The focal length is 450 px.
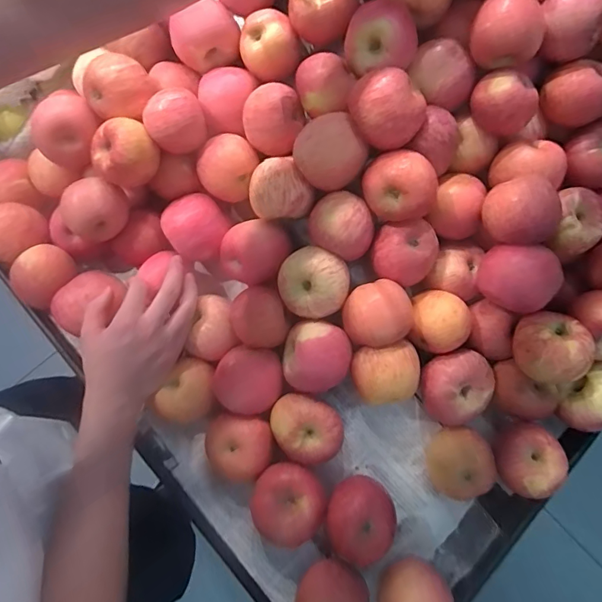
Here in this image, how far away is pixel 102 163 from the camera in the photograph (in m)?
0.479

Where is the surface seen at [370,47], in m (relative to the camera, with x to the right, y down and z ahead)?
(0.074, -0.269, 0.453)

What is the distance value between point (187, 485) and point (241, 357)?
0.160 metres

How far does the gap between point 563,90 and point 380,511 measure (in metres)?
0.497

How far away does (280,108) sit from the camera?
466 mm

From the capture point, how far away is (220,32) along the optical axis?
49.4 centimetres

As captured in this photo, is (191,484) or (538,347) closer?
(538,347)

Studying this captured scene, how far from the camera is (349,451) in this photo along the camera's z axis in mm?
527

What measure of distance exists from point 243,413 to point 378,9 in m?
0.451

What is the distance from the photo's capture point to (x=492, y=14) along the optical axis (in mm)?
425

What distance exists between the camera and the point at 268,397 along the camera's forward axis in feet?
1.644

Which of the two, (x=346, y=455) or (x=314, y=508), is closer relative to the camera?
(x=314, y=508)

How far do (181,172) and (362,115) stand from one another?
228 millimetres

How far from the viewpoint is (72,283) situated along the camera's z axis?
52.1cm

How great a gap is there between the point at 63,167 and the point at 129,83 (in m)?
0.131

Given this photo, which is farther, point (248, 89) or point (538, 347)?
point (248, 89)

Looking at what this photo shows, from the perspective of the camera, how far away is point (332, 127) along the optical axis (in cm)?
44.7

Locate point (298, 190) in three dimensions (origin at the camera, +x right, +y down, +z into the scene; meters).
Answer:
(-0.002, -0.123, 0.482)

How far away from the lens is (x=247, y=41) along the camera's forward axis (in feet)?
1.602

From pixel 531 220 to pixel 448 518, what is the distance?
0.332m

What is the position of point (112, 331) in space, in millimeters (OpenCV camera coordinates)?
(-197, 31, 472)
